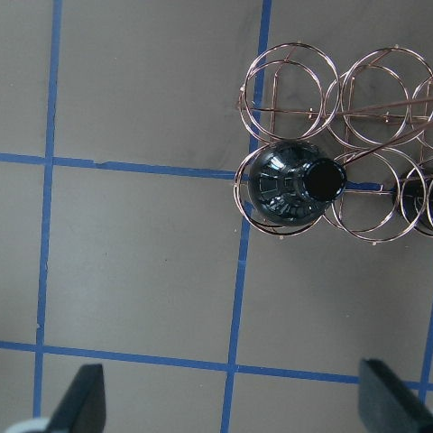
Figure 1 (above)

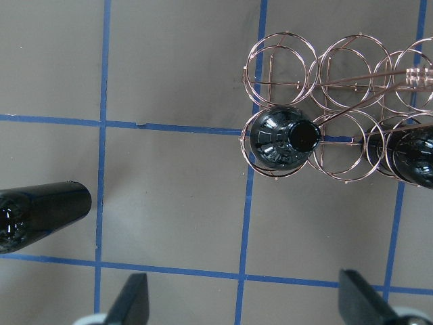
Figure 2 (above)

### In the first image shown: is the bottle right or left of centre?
right

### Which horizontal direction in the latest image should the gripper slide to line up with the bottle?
left

